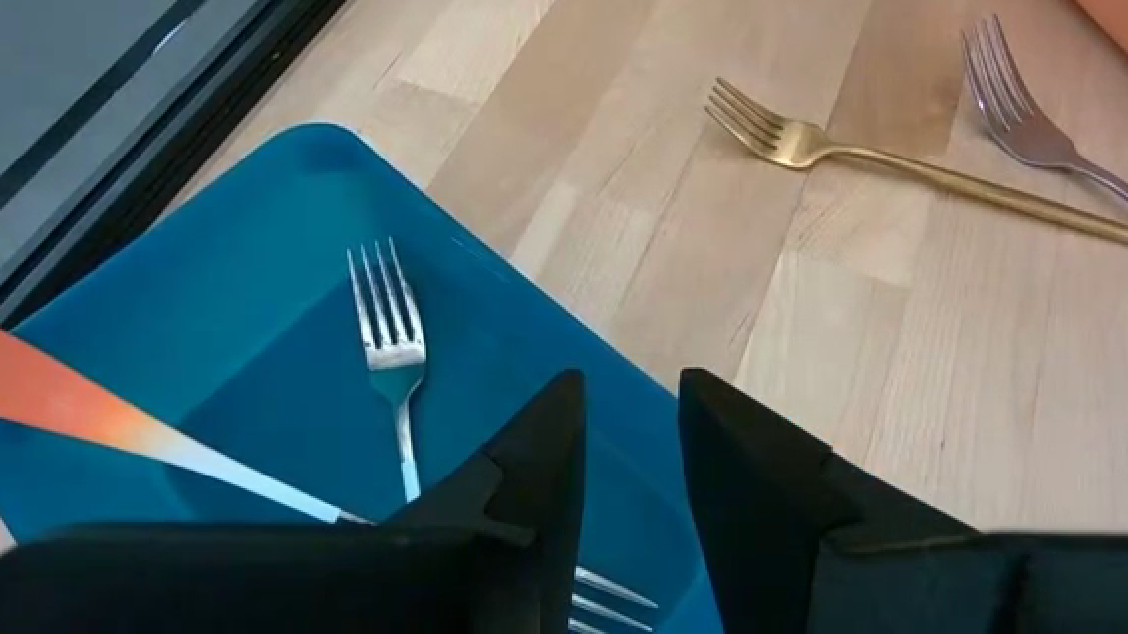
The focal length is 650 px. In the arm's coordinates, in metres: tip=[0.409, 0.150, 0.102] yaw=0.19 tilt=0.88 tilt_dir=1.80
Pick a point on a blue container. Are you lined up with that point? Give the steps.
Blue container: pixel (226, 276)
Spot straight below the gripper: (622, 516)
Error right in the picture ≈ -0.128 m
Error up in the picture ≈ 0.069 m
Picture right, in the arm's axes = (cos(yaw), sin(yaw)) = (cos(0.19), sin(0.19)) = (0.982, 0.189)
Picture up, in the arm's axes = (-sin(yaw), cos(yaw)) = (-0.189, 0.982)
Move = error right × picture right + error up × picture up = -0.128 × (0.982, 0.189) + 0.069 × (-0.189, 0.982) = (-0.139, 0.044) m
New position = tip + move = (0.409, 0.150) + (-0.139, 0.044) = (0.270, 0.194) m
Distance to move = √((-0.139)² + 0.044²) = 0.146 m
Lined up (within 0.02 m)? 0.146 ≥ 0.02, so no
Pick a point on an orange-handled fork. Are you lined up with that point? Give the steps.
Orange-handled fork: pixel (46, 395)
Spot straight below the gripper: (622, 516)
Error right in the picture ≈ -0.151 m
Error up in the picture ≈ 0.020 m
Picture right, in the arm's axes = (cos(yaw), sin(yaw)) = (cos(0.19), sin(0.19)) = (0.982, 0.189)
Picture up, in the arm's axes = (-sin(yaw), cos(yaw)) = (-0.189, 0.982)
Move = error right × picture right + error up × picture up = -0.151 × (0.982, 0.189) + 0.020 × (-0.189, 0.982) = (-0.152, -0.009) m
New position = tip + move = (0.409, 0.150) + (-0.152, -0.009) = (0.257, 0.141) m
Distance to move = √((-0.152)² + (-0.009)²) = 0.152 m
Lined up (within 0.02 m)? 0.152 ≥ 0.02, so no
